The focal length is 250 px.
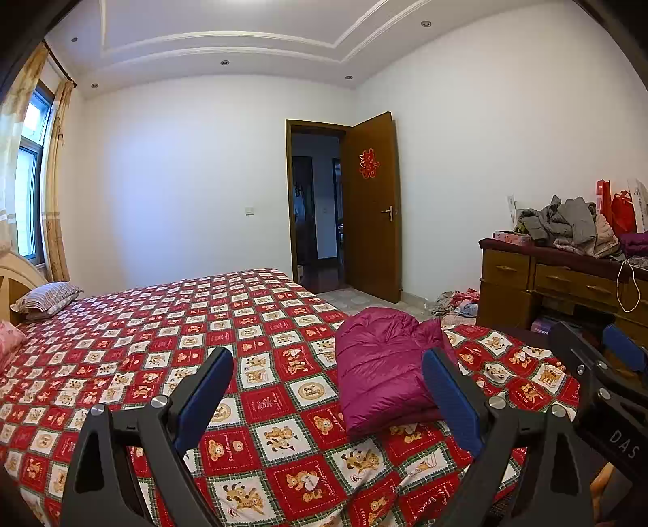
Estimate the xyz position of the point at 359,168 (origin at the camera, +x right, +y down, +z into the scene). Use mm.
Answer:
(328, -1120, 2355)

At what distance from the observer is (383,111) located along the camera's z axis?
1987 mm

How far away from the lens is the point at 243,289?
1.186m

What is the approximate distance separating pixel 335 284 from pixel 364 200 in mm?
1255

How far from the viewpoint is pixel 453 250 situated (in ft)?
5.568

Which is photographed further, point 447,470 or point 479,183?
point 479,183

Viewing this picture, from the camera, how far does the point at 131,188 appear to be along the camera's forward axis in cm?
151.0

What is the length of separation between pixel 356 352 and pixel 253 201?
1.997 meters

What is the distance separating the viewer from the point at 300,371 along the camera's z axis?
0.525 metres

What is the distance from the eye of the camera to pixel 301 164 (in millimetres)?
3256

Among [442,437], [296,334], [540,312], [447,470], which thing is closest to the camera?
[447,470]

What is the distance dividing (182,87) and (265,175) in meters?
1.277

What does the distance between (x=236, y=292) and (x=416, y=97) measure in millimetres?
2051

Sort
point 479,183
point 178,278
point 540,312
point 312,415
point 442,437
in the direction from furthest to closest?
1. point 178,278
2. point 479,183
3. point 540,312
4. point 312,415
5. point 442,437

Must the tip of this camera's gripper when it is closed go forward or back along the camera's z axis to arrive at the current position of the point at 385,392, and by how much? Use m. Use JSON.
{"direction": "forward", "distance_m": 0.190}

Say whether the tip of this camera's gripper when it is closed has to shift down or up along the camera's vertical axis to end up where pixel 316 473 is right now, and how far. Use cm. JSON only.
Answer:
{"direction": "down", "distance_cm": 23.3}

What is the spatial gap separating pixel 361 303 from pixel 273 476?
7.824 ft

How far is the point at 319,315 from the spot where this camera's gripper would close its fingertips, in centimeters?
69.3

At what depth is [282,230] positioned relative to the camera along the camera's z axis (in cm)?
230.0

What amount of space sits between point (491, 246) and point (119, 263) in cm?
258.8

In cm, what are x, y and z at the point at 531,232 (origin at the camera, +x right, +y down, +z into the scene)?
(110.9, -25.1, 100.0)

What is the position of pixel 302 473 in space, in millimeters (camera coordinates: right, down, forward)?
(-34, 268, 267)

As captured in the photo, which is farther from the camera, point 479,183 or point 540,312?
point 479,183

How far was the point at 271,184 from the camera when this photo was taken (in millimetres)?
2166

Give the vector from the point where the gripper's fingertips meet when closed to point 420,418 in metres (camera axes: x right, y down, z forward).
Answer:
(0.140, 0.172, 0.180)

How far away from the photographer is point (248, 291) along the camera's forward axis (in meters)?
1.124

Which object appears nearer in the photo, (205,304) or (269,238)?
(205,304)
